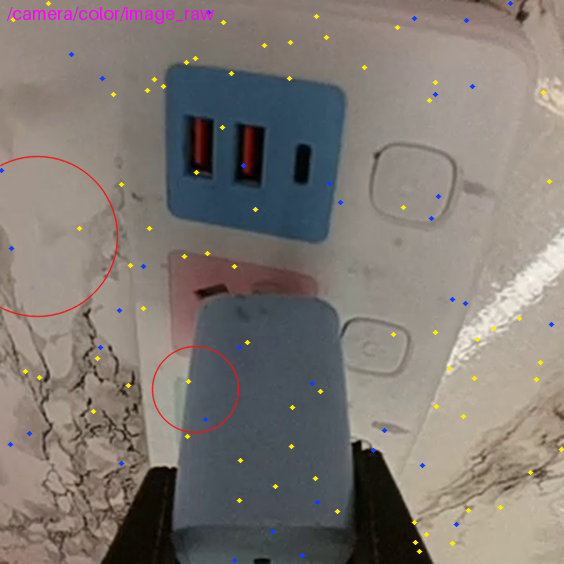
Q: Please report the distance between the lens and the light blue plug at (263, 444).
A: About 8.1 cm from the camera.
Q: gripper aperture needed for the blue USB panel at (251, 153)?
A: 3.3 cm
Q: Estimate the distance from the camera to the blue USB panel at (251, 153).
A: That's 11.1 cm.
